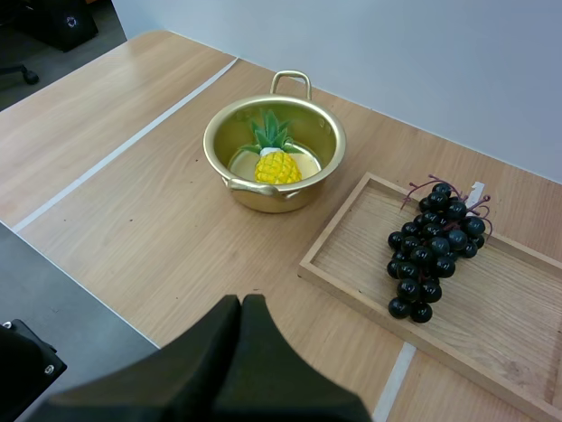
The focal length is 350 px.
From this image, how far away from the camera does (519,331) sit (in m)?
0.34

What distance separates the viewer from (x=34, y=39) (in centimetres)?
210.4

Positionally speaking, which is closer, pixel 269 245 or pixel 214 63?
pixel 269 245

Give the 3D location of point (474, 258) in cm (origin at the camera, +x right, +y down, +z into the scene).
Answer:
(21.5, 5.3, 38.5)

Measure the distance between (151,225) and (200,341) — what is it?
1.207ft

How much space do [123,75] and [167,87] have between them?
8.9 centimetres

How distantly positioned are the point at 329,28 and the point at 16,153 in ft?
1.57

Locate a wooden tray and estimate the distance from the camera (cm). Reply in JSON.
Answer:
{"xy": [506, 312], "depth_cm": 35.0}

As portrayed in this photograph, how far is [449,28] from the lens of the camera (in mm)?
413

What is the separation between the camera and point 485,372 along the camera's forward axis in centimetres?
30.1

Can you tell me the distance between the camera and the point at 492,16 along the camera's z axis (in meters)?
0.38

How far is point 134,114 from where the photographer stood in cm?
54.6

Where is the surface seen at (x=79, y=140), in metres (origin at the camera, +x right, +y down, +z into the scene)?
(-0.295, -0.103, 0.511)

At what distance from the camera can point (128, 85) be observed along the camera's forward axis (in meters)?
0.59

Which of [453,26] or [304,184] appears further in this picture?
[453,26]

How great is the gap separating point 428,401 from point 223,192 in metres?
0.32

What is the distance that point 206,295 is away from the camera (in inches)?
14.50

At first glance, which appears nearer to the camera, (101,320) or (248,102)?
(248,102)

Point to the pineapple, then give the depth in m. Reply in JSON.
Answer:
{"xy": [277, 164], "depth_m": 0.403}
